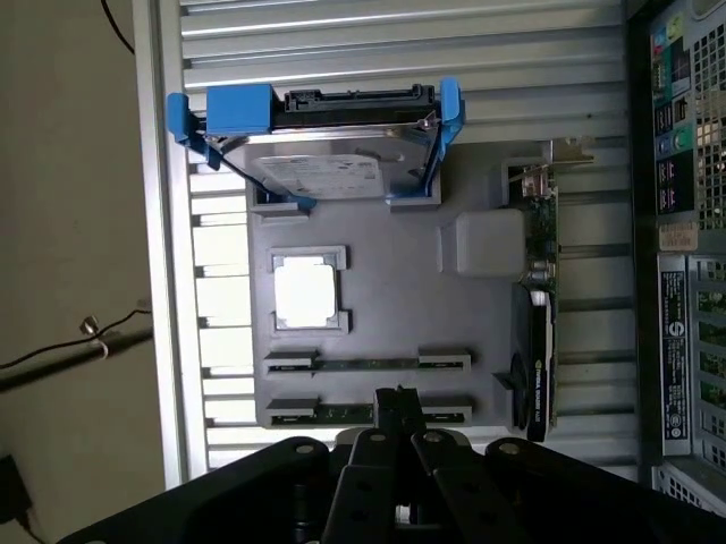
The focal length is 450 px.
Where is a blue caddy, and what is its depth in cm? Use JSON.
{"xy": [239, 113], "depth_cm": 17.6}
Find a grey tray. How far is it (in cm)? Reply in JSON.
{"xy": [386, 295], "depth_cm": 32.8}
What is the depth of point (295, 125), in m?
0.180
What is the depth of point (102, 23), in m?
1.192
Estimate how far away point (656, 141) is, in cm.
30.0
